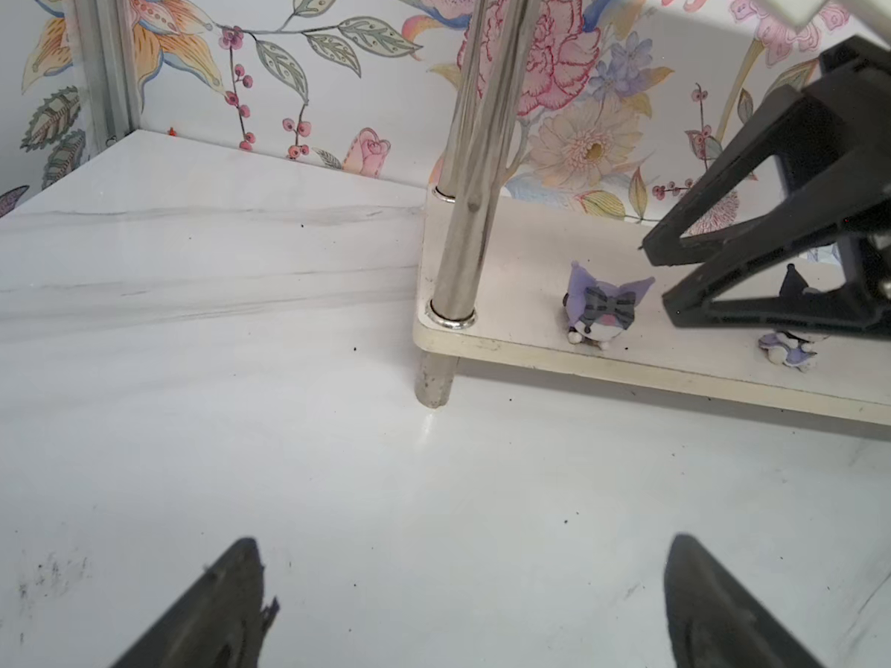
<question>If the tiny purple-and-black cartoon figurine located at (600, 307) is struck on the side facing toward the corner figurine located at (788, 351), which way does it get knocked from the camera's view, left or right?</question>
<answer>Left.</answer>
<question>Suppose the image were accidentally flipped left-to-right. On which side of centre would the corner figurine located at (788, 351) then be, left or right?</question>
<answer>Left.</answer>
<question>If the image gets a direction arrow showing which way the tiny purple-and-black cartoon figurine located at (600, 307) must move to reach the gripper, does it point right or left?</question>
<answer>Left.</answer>
